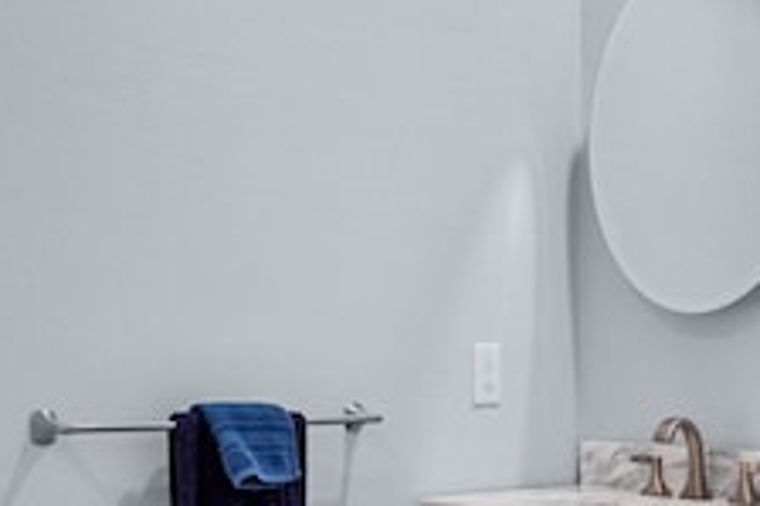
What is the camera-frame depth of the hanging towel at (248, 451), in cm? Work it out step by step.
Edges: (200, 418), (299, 419)
Real size parallel to the image plane ≈ 17.3 cm
Apparent size = √((299 − 200)² + (419 − 418)²) = 99 px
Focal length ≈ 1130 px
Depth = focal length × real size / apparent size = 1130 × 17.3 / 99 = 197.5 cm
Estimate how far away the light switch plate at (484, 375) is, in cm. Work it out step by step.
Edges: (486, 341), (485, 409)
Real size parallel to the image plane ≈ 15.3 cm
Apparent size = √((486 − 485)² + (409 − 341)²) = 68 px
Depth = focal length × real size / apparent size = 1130 × 15.3 / 68 = 254.2 cm
